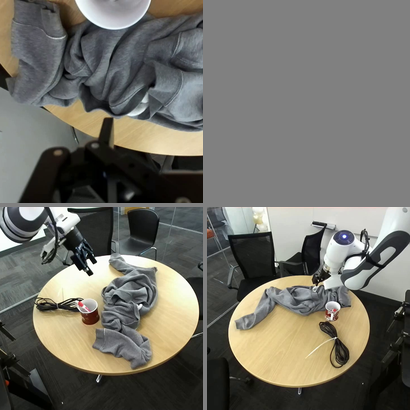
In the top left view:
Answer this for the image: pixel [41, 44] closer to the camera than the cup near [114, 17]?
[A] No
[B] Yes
A
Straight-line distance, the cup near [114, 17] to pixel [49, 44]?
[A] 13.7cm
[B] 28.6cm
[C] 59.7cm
A
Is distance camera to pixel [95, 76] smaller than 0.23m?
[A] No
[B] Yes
A
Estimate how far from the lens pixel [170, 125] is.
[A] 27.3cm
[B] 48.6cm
B
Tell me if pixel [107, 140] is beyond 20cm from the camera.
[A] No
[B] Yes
A
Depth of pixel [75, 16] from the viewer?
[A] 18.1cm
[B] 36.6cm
B
